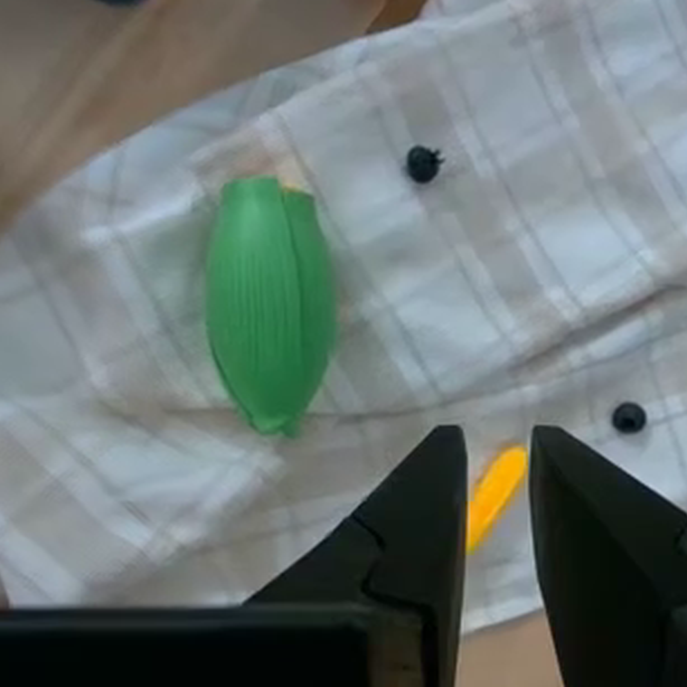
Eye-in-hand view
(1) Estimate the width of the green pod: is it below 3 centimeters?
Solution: no
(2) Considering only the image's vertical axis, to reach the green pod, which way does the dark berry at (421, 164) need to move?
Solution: down
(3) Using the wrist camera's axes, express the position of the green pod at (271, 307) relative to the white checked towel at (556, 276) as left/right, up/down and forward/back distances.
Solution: 10.9 centimeters to the left / 1.7 centimeters down / 8.2 centimeters back
